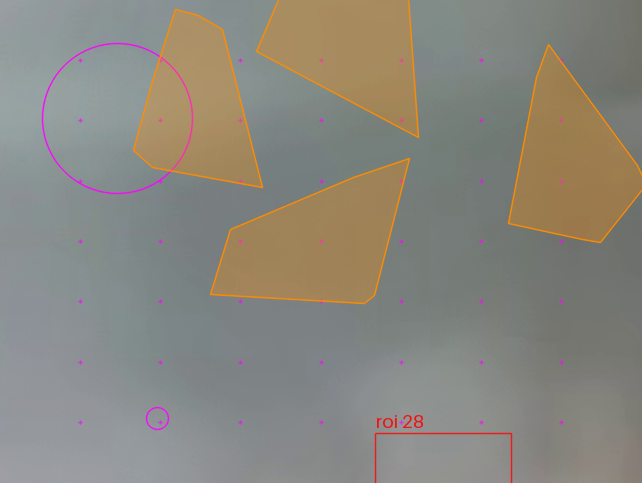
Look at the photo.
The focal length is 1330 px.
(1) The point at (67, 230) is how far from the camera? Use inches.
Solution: about 8.5 inches
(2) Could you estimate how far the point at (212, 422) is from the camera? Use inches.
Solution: about 8.9 inches
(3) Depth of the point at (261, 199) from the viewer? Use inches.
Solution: about 9.1 inches
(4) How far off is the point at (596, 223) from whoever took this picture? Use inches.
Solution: about 10.1 inches
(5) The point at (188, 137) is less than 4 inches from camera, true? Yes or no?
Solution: no
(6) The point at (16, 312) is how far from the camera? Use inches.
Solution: about 8.4 inches
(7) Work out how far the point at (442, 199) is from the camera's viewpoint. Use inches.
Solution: about 9.6 inches
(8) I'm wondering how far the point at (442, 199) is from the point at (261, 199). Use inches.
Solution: about 1.4 inches
